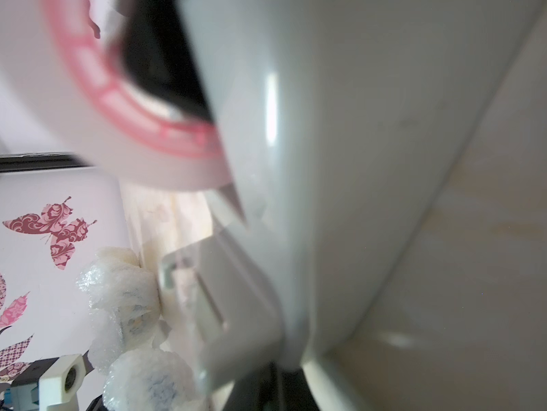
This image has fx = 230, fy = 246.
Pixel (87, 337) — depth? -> Its depth is about 65.1 centimetres.
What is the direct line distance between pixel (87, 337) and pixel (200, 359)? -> roughly 84.5 centimetres
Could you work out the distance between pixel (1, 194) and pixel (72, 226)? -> Best guess: 16.9 centimetres.
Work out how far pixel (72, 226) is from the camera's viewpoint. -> Roughly 67.1 centimetres.
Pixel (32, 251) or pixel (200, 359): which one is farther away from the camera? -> Pixel (32, 251) is the more distant one.
